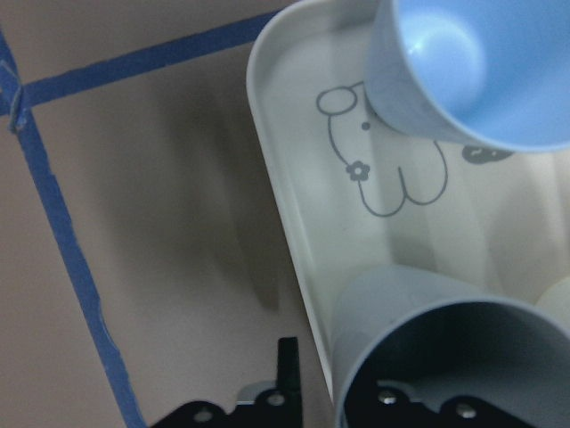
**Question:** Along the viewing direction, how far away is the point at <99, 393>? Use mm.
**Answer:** 195

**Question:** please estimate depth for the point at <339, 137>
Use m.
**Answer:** 0.185

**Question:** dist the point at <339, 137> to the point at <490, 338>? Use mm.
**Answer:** 104

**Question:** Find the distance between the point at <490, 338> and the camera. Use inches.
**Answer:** 6.6

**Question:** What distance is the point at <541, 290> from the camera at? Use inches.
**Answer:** 7.7

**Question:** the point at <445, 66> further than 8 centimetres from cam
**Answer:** Yep.

